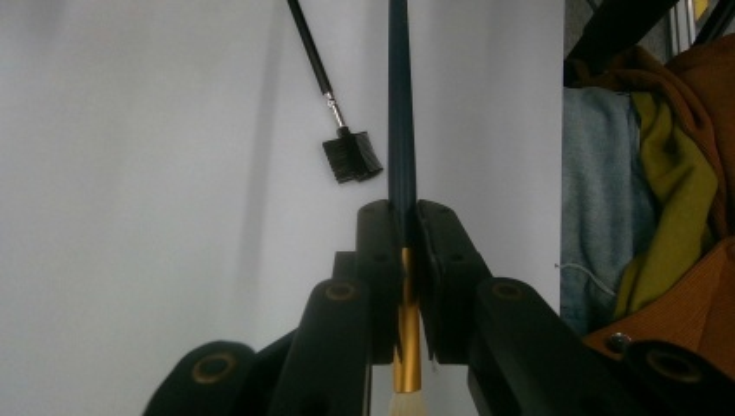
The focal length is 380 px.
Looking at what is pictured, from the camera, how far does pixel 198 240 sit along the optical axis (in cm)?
17.4

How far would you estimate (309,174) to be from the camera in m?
0.189

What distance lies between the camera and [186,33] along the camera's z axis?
19.4 centimetres

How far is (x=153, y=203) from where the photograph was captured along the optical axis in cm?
17.5

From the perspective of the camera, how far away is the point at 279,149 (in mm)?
189

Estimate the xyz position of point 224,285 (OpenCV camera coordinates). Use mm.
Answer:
(-65, 36, 172)

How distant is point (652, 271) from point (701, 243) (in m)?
0.039

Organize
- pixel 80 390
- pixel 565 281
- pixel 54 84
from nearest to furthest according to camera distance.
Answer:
1. pixel 80 390
2. pixel 54 84
3. pixel 565 281

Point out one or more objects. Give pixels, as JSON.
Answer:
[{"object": "dark teal handle", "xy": [401, 104]}, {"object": "gold ferrule", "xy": [406, 338]}]

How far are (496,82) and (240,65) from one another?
143mm

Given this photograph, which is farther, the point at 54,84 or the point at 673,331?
the point at 673,331

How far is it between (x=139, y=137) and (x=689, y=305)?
0.322 m

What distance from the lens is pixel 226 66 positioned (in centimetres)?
19.4

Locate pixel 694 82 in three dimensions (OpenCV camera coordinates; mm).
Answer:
(274, -105, 311)

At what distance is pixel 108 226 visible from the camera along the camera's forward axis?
17.0 cm

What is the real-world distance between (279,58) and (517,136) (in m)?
0.137

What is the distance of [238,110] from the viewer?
19.0 cm

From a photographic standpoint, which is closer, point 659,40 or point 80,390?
point 80,390
